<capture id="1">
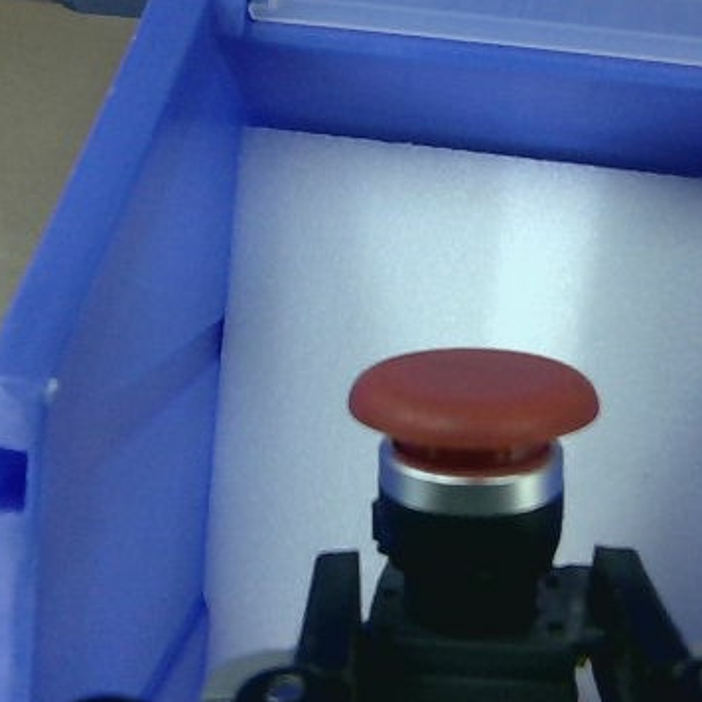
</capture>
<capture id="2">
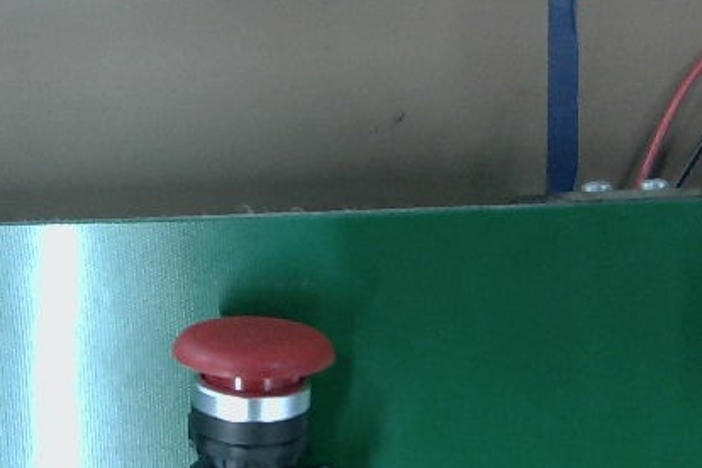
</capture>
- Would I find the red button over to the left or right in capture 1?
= right
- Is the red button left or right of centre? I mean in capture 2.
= left
